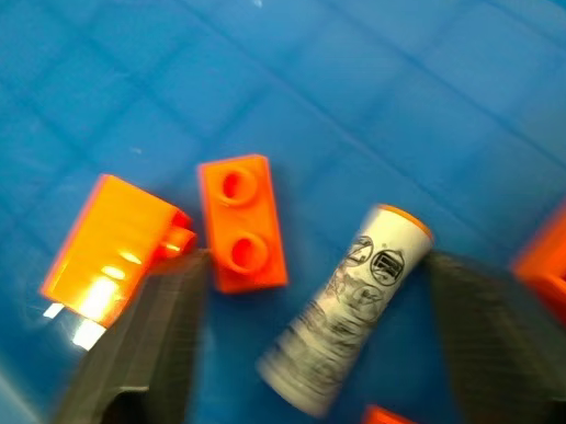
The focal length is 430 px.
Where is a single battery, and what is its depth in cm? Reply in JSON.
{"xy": [343, 308], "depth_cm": 9.8}
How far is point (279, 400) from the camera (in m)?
0.106
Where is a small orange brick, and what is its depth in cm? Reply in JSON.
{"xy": [245, 224], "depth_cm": 10.8}
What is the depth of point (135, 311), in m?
0.073
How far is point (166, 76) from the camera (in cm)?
13.4
